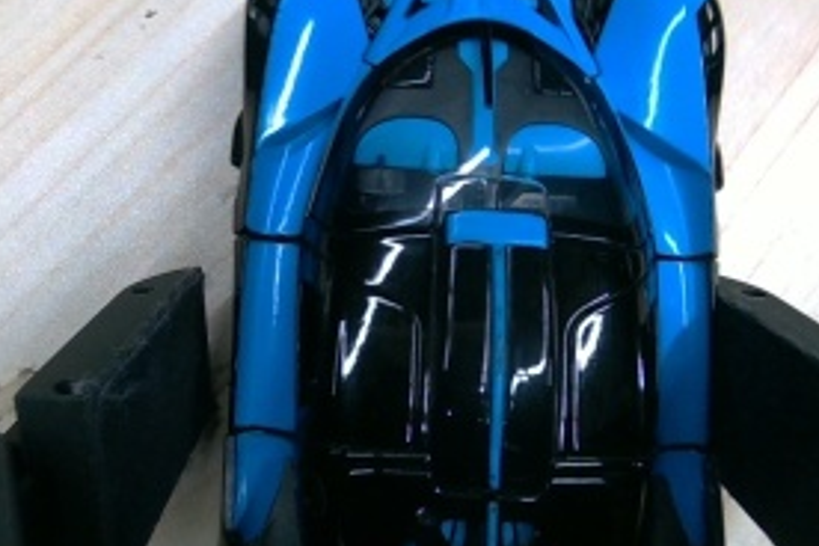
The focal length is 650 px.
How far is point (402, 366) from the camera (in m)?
0.07
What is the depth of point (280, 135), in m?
0.08
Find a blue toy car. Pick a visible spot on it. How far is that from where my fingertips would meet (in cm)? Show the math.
Where the fingertips would meet: at (434, 307), depth ≈ 11.4 cm
Blue toy car: at (473, 479), depth ≈ 6.3 cm
Ahead = object depth - fingertip depth = 6.3 - 11.4 = -5.1 cm
Right of the fingertips ≈ 0.0 cm
Down from the fingertips ≈ 1.4 cm
Total distance = √(ahead² + right² + down²) = √((-5.1)² + 0.0² + 1.4²) = 5.3 cm
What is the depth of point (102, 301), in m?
0.11
